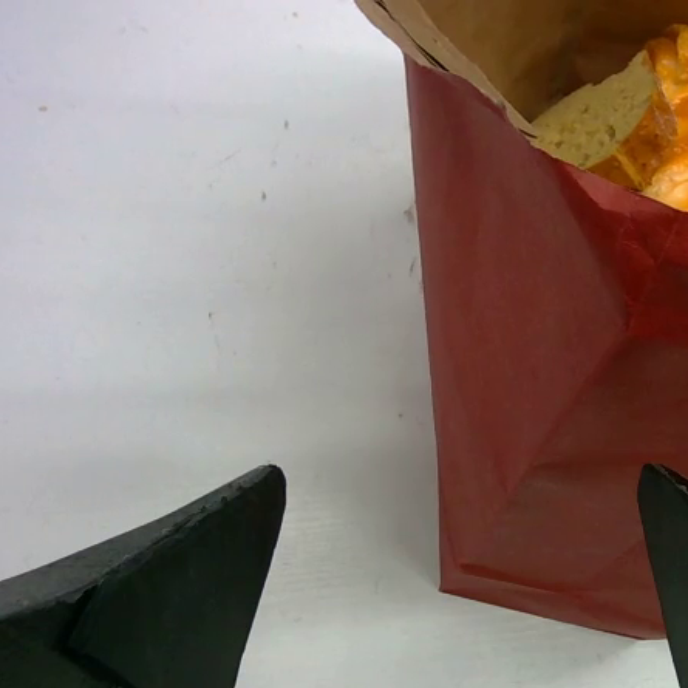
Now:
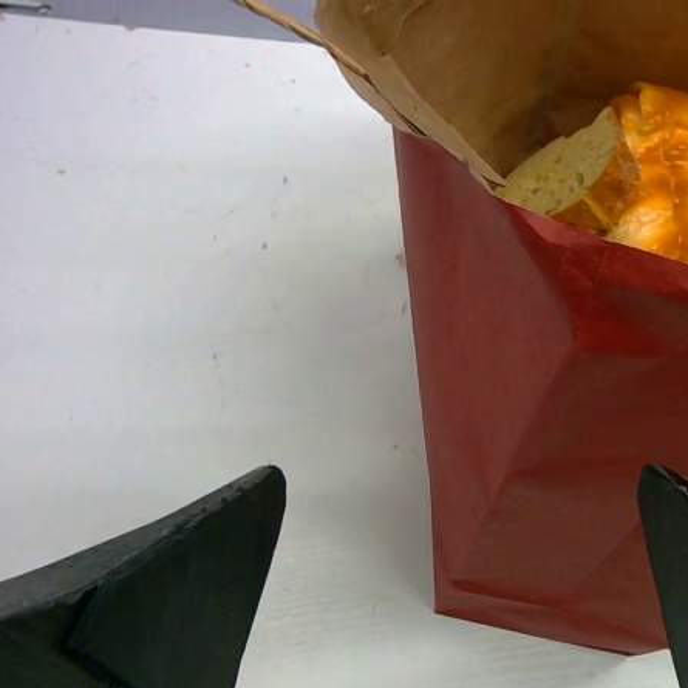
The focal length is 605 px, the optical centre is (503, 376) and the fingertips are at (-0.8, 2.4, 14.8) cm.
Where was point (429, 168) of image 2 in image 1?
[449, 115]
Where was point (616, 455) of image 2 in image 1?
[657, 451]
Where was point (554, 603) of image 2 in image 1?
[567, 590]
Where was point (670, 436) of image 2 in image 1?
out of view
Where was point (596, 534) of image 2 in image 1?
[621, 529]
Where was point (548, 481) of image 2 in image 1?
[575, 474]
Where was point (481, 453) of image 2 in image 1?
[498, 441]
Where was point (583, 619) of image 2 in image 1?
[597, 605]
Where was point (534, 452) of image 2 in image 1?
[563, 444]
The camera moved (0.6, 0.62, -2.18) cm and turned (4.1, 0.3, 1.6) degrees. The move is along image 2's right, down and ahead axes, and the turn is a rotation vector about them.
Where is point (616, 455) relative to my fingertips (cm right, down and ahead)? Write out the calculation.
Match in image 1: (657, 451)
Lens distortion: small
With the camera's turn undone = (657, 451) rotated by (-4.1, -0.3, -1.6) degrees = (658, 491)
Disparity in x = 658 − 616 = 42 px
Pixels from centre = 658 − 503 = 155 px
Depth = (focal length × move right − pixels from centre × move ahead) ÷ disparity = (605 × 0.6 − 155 × (-2.18)) ÷ 42 = (363 − (-337.9)) ÷ 42 = 700.9 ÷ 42 = 16.7 cm
Right of the camera = (x − centre x) × depth ÷ focal length = (616 − 503) × 16.7 ÷ 605 = 3.1 cm
Down from the camera = (y − centre y) × depth ÷ focal length = (455 − 376) × 16.7 ÷ 605 = 2.2 cm
From the fingertips = (right, down, depth) − fingertips = (3.1, 2.2, 16.7) − (-0.8, 2.4, 14.8) = (3.9, -0.2, 1.9) cm
Between the fingers? maybe
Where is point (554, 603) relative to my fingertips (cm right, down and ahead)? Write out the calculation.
Match in image 1: (567, 590)
Lens distortion: small
With the camera's turn undone = (567, 590) rotated by (-4.1, -0.3, -1.6) degrees = (572, 638)
Disparity in y = 638 − 603 = 35 px
Pixels from centre = 638 − 376 = 262 px
Depth = (focal length × move down − pixels from centre × move ahead) ÷ disparity = (605 × 0.62 − 262 × (-2.18)) ÷ 35 = (375.1 − (-571.16)) ÷ 35 = 946.26 ÷ 35 = 27.0 cm
Right of the camera = (x − centre x) × depth ÷ focal length = (554 − 503) × 27.0 ÷ 605 = 2.3 cm
Down from the camera = (y − centre y) × depth ÷ focal length = (603 − 376) × 27.0 ÷ 605 = 10.1 cm
From the fingertips = (right, down, depth) − fingertips = (2.3, 10.1, 27.0) − (-0.8, 2.4, 14.8) = (3.1, 7.7, 12.2) cm
Between the fingers? no
